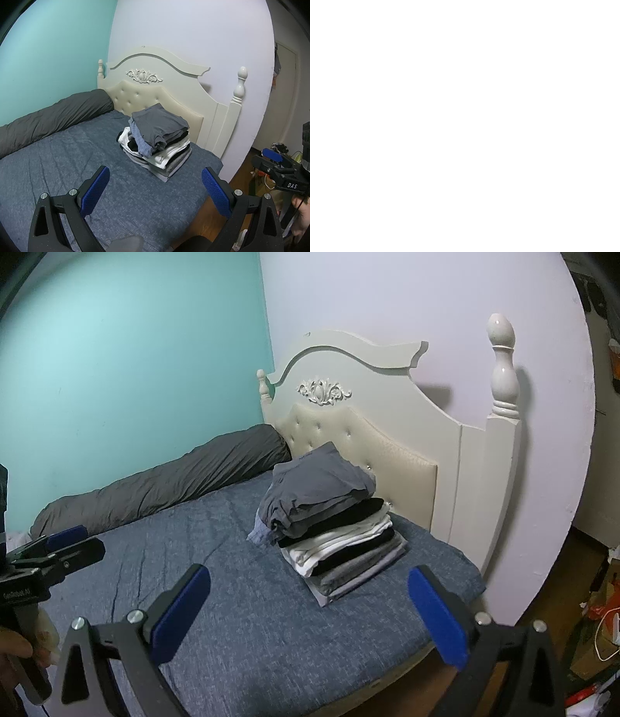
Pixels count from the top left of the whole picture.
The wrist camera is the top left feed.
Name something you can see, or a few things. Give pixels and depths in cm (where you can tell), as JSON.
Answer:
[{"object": "cream headboard", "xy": [165, 85], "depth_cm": 78.2}, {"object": "rolled dark grey duvet", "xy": [48, 118]}, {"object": "blue bed sheet", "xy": [58, 165], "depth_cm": 52.4}]

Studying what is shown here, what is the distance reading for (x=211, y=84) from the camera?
67.6 centimetres

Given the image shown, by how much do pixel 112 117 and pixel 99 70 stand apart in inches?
26.07

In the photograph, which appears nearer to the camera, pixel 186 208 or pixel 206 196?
pixel 186 208

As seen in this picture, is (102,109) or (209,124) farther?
(102,109)

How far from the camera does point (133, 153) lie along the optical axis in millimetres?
622

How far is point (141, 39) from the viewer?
33.77 inches

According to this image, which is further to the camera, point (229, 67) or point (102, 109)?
point (102, 109)

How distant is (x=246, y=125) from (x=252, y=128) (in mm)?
48

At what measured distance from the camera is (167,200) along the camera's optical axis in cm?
45.2

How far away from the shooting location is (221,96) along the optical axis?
662mm

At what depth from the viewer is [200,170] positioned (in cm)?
59.6

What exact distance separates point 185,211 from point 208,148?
47.6 cm

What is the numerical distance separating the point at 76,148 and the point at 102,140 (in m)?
0.196

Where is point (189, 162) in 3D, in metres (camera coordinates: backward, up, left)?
(-0.647, -0.179, -0.199)

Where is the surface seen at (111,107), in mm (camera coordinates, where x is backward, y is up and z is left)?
(-1163, 237, 442)

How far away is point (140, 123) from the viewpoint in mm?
525

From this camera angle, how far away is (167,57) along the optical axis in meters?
0.672
